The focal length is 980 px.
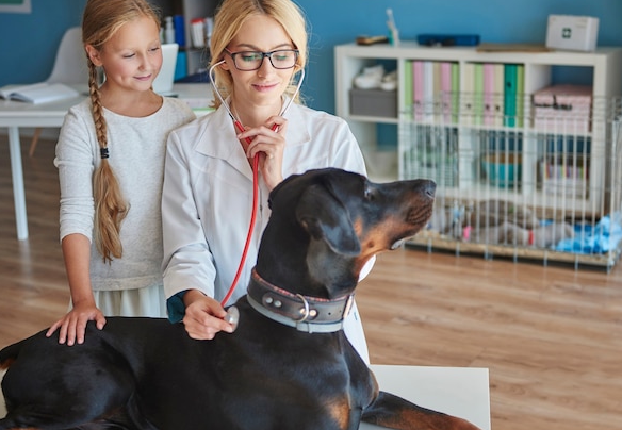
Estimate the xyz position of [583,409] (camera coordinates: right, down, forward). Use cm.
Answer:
(79, 57, 287)

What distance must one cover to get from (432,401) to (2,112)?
2.90m

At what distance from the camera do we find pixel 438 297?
3786mm

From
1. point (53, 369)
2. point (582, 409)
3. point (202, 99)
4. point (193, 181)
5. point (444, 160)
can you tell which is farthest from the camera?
point (444, 160)

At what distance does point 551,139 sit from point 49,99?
7.63 ft

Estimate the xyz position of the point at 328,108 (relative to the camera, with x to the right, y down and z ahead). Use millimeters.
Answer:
(101, -615, 5647)

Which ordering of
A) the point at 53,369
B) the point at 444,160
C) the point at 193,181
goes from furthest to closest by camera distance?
the point at 444,160
the point at 193,181
the point at 53,369

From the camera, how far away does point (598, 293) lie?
3.76 m

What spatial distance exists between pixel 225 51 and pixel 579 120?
3.01 m

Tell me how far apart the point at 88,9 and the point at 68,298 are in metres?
2.19

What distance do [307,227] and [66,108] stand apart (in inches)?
122

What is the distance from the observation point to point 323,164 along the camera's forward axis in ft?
5.95

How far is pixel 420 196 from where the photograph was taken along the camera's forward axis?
1351 millimetres

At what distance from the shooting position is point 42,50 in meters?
6.88

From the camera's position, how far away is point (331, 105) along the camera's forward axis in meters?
5.65

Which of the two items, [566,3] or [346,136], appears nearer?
[346,136]

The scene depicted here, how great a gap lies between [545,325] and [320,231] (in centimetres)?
241

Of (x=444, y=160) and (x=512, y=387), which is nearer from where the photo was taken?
(x=512, y=387)

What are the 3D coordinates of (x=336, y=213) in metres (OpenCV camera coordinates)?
(0.03, 0.00, 1.25)

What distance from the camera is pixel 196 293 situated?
5.28 feet

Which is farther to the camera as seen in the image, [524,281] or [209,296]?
[524,281]

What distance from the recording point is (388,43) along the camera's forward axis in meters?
5.08

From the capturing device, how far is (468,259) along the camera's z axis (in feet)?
13.9
